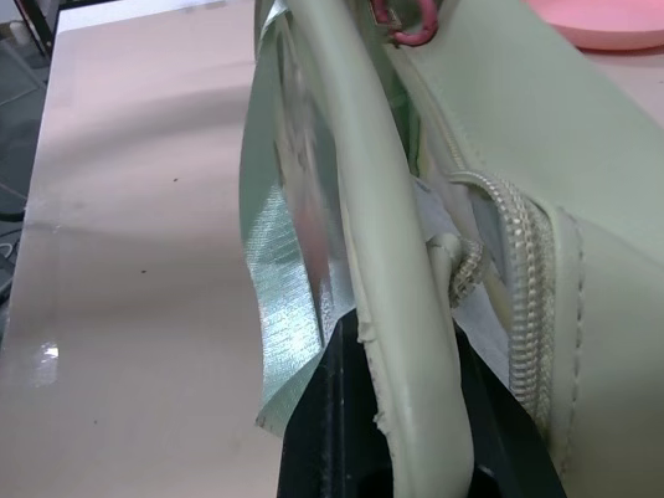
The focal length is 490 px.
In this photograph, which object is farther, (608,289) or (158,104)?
(158,104)

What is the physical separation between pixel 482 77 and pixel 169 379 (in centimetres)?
20.2

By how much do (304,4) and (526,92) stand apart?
1.89 inches

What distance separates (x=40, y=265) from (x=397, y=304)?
0.32m

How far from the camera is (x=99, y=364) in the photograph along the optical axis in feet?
0.82

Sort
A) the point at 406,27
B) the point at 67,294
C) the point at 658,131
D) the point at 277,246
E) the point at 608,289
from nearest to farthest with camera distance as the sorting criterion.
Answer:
the point at 608,289, the point at 658,131, the point at 406,27, the point at 277,246, the point at 67,294

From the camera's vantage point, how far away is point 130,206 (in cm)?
34.9

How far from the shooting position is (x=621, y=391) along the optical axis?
0.07 metres

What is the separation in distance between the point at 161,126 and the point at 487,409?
0.42 metres

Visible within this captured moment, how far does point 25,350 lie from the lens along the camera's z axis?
26.1 cm

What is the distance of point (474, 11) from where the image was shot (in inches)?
4.62

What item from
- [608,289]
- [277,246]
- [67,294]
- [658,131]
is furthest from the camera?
[67,294]

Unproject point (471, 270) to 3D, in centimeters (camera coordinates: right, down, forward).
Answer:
(2.1, 0.3, 7.5)

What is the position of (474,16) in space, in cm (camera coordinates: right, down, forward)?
(3.4, -5.5, 11.7)

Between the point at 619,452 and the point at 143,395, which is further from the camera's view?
the point at 143,395

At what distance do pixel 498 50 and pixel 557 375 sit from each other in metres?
0.07

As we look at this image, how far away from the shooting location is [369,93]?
74 mm

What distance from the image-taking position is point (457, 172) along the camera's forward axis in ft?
0.29

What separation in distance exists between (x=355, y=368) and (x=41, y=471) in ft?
0.69

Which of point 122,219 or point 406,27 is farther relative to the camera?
point 122,219

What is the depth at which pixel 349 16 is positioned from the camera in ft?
0.29

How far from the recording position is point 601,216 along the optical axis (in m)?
0.07

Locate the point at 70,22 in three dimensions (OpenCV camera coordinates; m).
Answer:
(-0.357, -0.308, 0.676)
